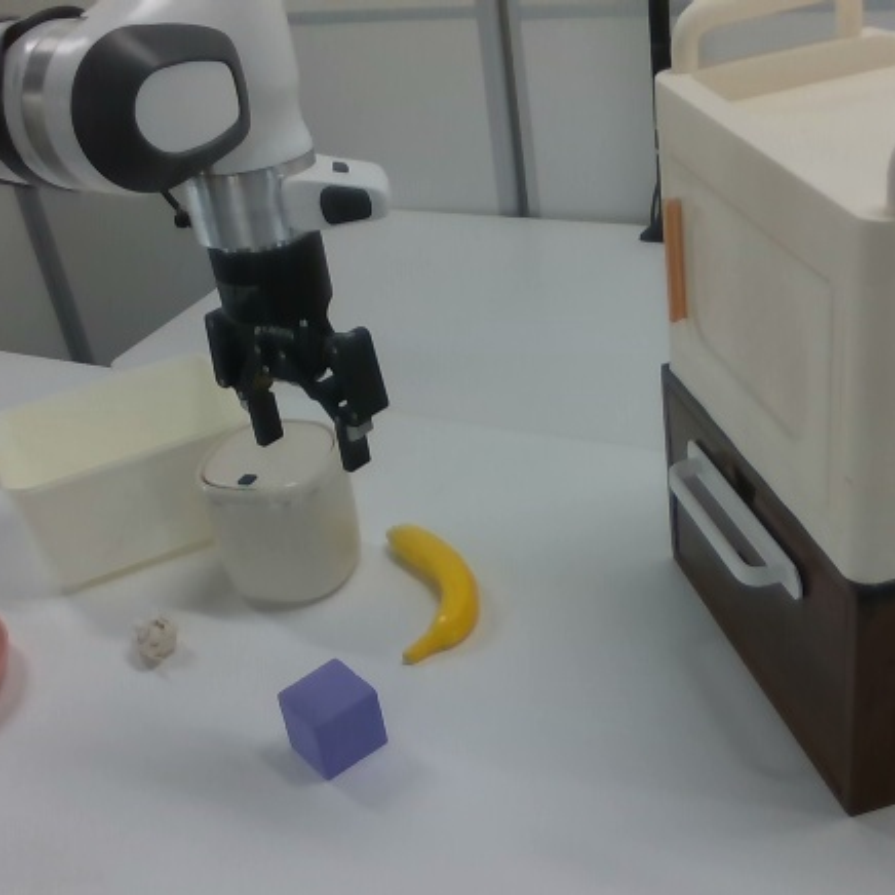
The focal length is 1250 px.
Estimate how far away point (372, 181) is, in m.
0.789
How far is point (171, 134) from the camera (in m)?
0.688
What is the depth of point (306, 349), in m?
0.834
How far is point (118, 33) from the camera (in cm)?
67.0
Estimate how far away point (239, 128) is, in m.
0.725
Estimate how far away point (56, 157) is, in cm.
69.4
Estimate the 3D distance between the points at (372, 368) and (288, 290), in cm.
7.5
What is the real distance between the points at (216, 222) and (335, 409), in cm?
14.5
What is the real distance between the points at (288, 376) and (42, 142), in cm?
23.2
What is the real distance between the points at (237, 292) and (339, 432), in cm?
11.6
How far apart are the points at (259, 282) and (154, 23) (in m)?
0.173
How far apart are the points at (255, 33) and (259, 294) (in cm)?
16.0
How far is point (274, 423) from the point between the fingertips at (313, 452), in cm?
4.5
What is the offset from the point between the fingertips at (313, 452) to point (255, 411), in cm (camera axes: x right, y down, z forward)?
-4.3, -3.0, 0.6
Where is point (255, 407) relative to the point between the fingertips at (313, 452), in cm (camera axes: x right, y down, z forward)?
-4.3, -3.3, 0.5
